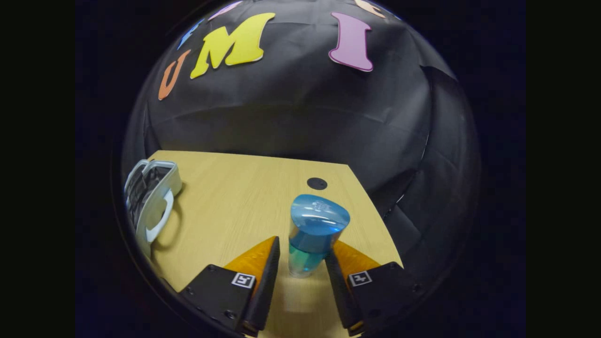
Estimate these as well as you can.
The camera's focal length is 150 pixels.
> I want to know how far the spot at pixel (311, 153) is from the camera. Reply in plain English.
That's 0.605 metres.
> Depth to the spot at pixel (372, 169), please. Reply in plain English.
It's about 0.659 metres away.
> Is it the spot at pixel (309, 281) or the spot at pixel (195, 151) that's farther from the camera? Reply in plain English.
The spot at pixel (195, 151) is further away.
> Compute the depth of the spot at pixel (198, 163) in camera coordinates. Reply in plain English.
Looks like 0.470 metres.
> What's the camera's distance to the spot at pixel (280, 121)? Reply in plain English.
0.522 metres from the camera.
